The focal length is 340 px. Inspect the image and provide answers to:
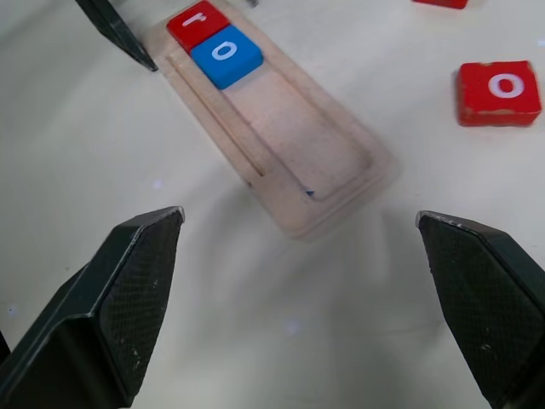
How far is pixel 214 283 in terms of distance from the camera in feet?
0.47

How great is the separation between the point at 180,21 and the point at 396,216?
0.17 meters

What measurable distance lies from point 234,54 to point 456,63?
0.12 m

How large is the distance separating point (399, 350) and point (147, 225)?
0.311 feet

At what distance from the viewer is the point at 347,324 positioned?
126 millimetres

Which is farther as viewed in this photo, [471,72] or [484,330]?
[471,72]

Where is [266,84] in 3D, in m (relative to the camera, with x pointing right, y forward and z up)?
(-0.001, 0.183, 0.065)

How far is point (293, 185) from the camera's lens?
0.507ft

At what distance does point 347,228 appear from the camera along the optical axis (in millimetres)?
142

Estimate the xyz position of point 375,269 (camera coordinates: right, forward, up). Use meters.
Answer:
(0.042, 0.133, -0.026)

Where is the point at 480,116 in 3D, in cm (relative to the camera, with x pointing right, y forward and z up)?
(9.3, 14.5, 3.8)

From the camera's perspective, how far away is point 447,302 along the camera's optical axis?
0.09 meters

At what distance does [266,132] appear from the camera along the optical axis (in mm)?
170

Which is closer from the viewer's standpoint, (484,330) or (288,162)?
(484,330)

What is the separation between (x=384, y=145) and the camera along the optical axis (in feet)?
0.51

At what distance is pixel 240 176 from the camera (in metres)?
0.16

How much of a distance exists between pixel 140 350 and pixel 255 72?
160mm

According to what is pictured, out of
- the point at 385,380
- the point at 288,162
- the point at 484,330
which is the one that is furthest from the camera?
the point at 288,162

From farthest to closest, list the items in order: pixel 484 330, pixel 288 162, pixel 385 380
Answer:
pixel 288 162 > pixel 385 380 > pixel 484 330

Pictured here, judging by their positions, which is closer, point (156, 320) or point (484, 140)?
point (156, 320)

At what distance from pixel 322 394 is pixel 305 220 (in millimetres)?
67

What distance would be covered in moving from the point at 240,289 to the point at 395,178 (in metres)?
0.08

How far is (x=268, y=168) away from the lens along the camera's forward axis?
16.1cm
